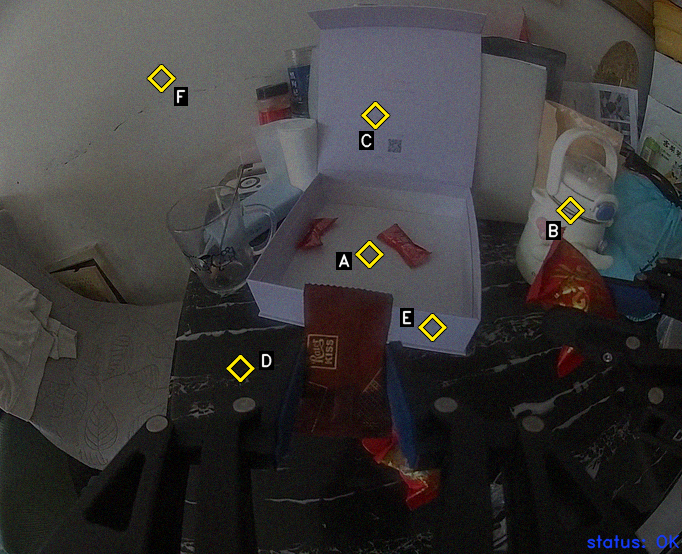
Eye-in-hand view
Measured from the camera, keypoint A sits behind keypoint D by 3.6 inches.
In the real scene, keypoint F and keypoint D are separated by 21.5 inches, point to point.
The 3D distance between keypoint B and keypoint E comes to 7.3 inches.
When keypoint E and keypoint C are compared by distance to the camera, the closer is keypoint E.
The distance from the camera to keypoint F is 15.7 inches.
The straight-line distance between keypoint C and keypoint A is 7.4 inches.
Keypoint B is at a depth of 8.7 inches.
